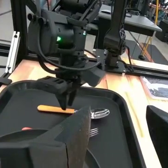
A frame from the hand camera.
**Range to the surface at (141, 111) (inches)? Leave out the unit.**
18

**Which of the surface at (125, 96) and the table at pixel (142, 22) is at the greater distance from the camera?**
table at pixel (142, 22)

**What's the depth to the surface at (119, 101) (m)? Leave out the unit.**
0.48

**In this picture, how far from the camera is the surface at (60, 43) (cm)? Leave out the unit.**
29

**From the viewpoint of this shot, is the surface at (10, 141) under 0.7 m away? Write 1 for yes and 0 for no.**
1

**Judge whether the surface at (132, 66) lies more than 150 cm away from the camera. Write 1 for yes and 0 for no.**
0

